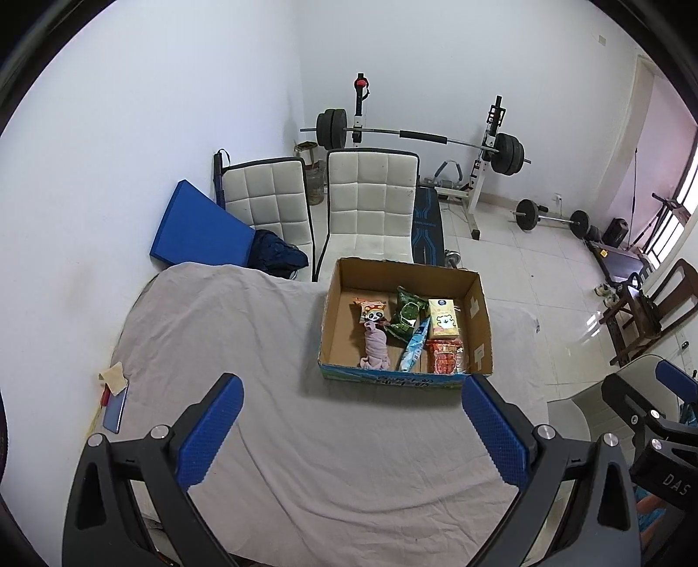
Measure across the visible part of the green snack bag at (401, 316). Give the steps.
Physical span ≈ 11.2 cm
Endpoints: (392, 335), (414, 294)
Span in pixels = √((414 - 392)² + (335 - 294)²) = 47 px
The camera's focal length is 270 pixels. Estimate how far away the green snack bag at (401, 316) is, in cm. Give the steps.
Depth = focal length · physical span / span in pixels = 270 · 11.2 / 47 = 64.3 cm
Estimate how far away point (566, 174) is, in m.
1.762
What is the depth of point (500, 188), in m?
2.121
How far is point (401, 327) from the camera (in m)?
0.590
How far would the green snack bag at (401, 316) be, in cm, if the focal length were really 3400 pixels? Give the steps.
Depth = focal length · physical span / span in pixels = 3400 · 11.2 / 47 = 810.2 cm
